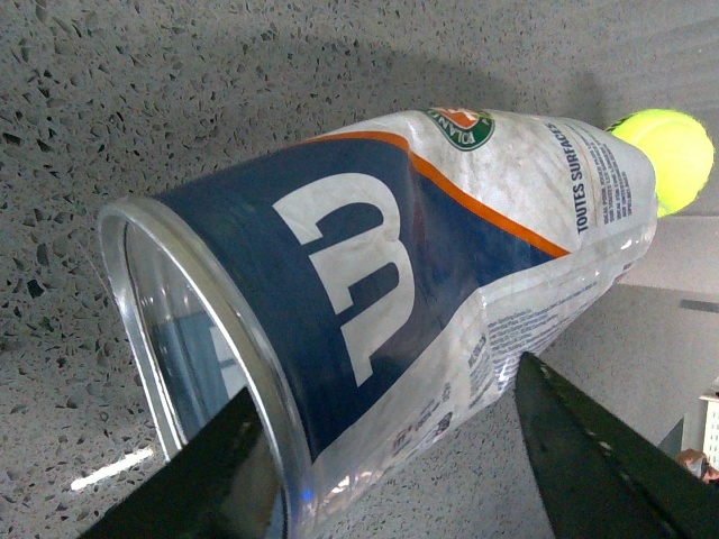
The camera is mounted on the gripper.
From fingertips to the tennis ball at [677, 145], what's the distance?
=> ~25.2 centimeters
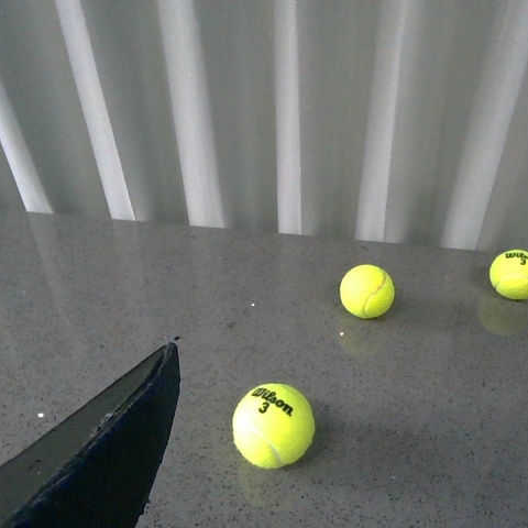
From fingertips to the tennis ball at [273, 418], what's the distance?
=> ~26.9 centimeters
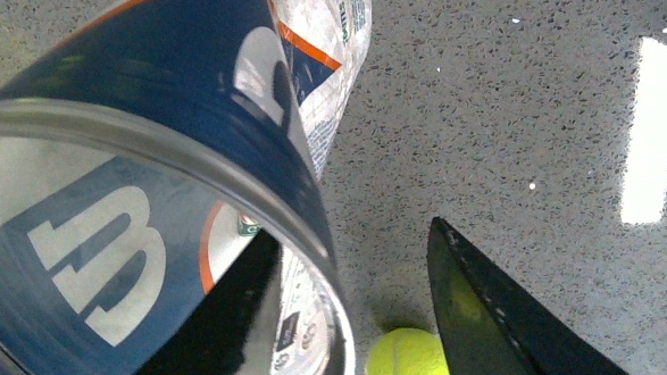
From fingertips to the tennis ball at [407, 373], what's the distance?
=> ~27.6 centimeters
